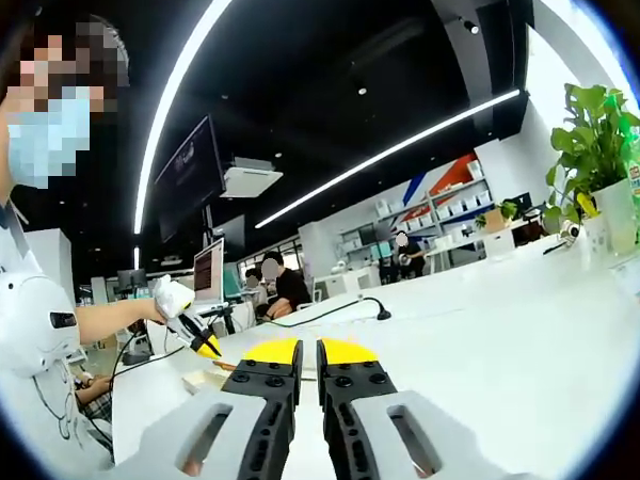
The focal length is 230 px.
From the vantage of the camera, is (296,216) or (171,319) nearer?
(171,319)

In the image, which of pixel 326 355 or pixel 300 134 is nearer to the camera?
pixel 326 355

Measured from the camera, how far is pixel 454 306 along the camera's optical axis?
418mm

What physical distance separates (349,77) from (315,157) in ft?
5.517

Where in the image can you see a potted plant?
(602, 162)

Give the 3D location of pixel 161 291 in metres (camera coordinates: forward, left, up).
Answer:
(0.343, 0.300, -0.100)

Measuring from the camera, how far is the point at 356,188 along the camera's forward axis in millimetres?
5115

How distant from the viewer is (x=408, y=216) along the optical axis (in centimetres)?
490.1

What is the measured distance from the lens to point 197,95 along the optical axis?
183.8cm

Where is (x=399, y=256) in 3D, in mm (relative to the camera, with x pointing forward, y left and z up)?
(4203, -1553, -325)

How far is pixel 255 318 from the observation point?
212.4 centimetres

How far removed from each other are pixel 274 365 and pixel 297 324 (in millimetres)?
697

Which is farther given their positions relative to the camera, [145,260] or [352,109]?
[145,260]

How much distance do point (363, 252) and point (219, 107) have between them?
14.472 feet

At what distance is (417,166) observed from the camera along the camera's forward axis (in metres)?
4.611

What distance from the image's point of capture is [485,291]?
1.371 feet

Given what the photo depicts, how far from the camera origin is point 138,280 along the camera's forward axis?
302.3 centimetres

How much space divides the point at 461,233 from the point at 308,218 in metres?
3.967
